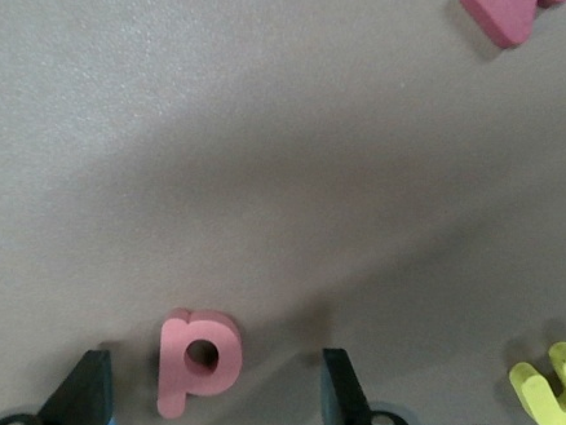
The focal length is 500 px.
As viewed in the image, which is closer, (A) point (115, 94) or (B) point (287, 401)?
(A) point (115, 94)

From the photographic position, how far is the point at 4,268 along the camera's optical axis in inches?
5.82

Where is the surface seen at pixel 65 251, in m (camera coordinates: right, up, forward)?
(-0.066, -0.012, 0.149)

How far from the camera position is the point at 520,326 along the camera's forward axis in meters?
0.17

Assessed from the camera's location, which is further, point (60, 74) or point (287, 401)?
point (287, 401)

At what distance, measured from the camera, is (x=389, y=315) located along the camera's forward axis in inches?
6.41

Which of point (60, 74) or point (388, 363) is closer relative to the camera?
point (60, 74)

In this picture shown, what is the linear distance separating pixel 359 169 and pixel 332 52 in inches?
1.41

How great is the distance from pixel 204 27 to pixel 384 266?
0.09m

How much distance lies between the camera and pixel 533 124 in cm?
15.6

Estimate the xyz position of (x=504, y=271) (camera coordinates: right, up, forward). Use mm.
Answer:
(69, -18, 164)

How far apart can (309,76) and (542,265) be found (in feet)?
0.31

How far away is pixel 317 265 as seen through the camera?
15.7 cm

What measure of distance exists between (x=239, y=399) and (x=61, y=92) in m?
0.11

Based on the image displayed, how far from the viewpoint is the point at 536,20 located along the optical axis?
15.0cm

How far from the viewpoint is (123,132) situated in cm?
14.4

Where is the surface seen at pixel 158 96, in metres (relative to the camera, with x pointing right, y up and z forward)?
(-0.037, 0.034, 0.143)

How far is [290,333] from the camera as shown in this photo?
161 millimetres

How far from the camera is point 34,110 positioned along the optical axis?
5.51 inches

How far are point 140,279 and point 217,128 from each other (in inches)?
2.05

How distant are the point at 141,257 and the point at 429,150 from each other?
0.09m
